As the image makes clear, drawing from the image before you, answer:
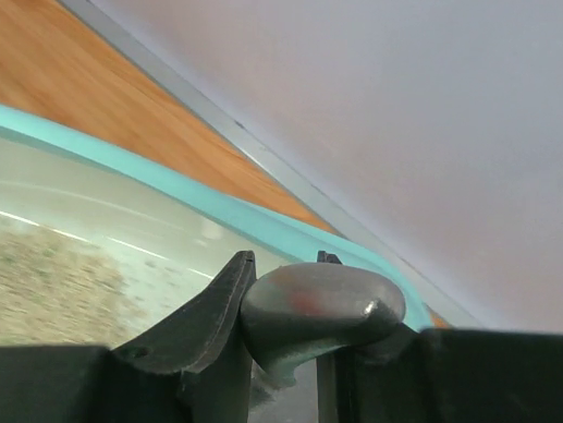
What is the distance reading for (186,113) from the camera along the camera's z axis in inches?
18.58

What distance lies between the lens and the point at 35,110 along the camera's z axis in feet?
1.429

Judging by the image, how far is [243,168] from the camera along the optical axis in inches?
18.14

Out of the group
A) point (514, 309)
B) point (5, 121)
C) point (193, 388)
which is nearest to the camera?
point (193, 388)

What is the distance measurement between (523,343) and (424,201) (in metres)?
0.369

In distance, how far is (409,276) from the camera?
45.6 cm

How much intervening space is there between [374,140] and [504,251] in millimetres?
135

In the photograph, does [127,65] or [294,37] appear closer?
[294,37]

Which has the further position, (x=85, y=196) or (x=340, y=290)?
(x=85, y=196)

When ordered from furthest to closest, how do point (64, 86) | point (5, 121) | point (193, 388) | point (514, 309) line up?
point (64, 86), point (514, 309), point (5, 121), point (193, 388)

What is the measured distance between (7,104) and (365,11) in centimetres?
33.6

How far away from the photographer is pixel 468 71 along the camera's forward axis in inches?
11.33

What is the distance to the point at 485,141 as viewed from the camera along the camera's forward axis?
313 millimetres

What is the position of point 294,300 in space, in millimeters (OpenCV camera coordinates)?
(2, 16, 87)

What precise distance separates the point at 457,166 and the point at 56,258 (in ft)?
1.056

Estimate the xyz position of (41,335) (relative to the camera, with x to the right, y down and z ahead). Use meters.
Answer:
(-0.180, 0.093, 0.349)

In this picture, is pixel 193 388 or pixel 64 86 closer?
pixel 193 388

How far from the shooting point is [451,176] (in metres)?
0.351

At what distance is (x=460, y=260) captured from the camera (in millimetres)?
407

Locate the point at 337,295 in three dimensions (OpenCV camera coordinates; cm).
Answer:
(1.0, 1.5, 8.1)

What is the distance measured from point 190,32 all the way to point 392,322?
427mm

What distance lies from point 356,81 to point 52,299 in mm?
288

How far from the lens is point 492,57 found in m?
0.272
